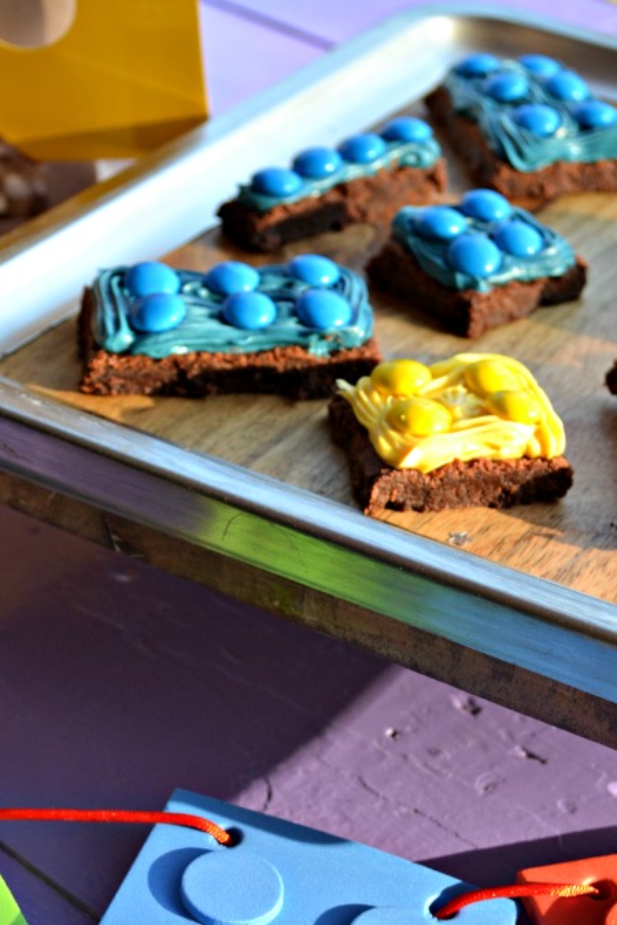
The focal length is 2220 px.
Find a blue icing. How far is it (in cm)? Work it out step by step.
Location: (237, 313)
Edges: (95, 318), (369, 307)
Size in pixels = sqrt((369 - 95)^2 + (318 - 307)^2) = 274 px
Real size ≈ 6.1 cm
Distance from the camera = focal length * real size / size in pixels = 2220 * 6.1 / 274 = 49.4 cm
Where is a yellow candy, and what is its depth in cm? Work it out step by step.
Location: (418, 417)
Edges: (385, 415), (451, 418)
Size in pixels = sqrt((451 - 385)^2 + (418 - 415)^2) = 66 px
Real size ≈ 1.3 cm
Distance from the camera = focal length * real size / size in pixels = 2220 * 1.3 / 66 = 43.7 cm
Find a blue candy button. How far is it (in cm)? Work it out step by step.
Location: (475, 255)
Edges: (449, 250), (501, 261)
Size in pixels = sqrt((501 - 449)^2 + (261 - 250)^2) = 53 px
Real size ≈ 1.2 cm
Distance from the camera = focal length * real size / size in pixels = 2220 * 1.2 / 53 = 50.3 cm
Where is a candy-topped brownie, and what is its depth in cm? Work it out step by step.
Location: (226, 330)
Edges: (78, 333), (372, 325)
Size in pixels = sqrt((372 - 78)^2 + (333 - 325)^2) = 294 px
Real size ≈ 6.5 cm
Distance from the camera = focal length * real size / size in pixels = 2220 * 6.5 / 294 = 49.1 cm
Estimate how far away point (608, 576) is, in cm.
43.8
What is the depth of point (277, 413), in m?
0.485
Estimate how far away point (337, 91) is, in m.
0.606
